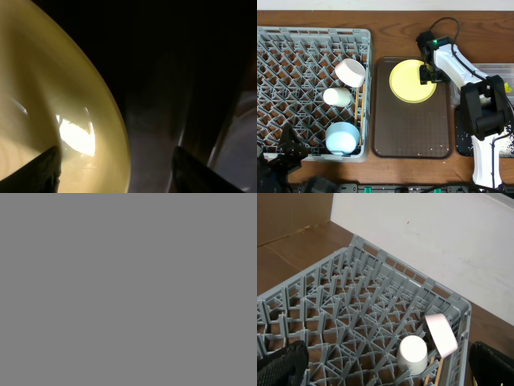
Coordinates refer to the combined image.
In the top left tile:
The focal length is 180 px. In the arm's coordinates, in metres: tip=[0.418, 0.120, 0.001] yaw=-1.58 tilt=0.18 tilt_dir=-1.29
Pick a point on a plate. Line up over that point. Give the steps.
Plate: at (6, 108)
Where the gripper would land: (112, 157)
Gap right in the picture: about -0.050 m
Gap up in the picture: about 0.032 m
Picture right, in the arm's axes = (cos(yaw), sin(yaw)) = (cos(-1.58), sin(-1.58)) = (-0.009, -1.000)
Picture up, in the arm's axes = (-sin(yaw), cos(yaw)) = (1.000, -0.009)
Move = gap right * picture right + gap up * picture up = -0.050 * (-0.009, -1.000) + 0.032 * (1.000, -0.009) = (0.032, 0.050) m
Goal = tip + move = (0.418, 0.120) + (0.032, 0.050) = (0.450, 0.170) m
Distance to move = sqrt(0.032^2 + 0.050^2) = 0.059 m
Lined up to begin with (within 0.02 m)? 0.059 >= 0.02, so no
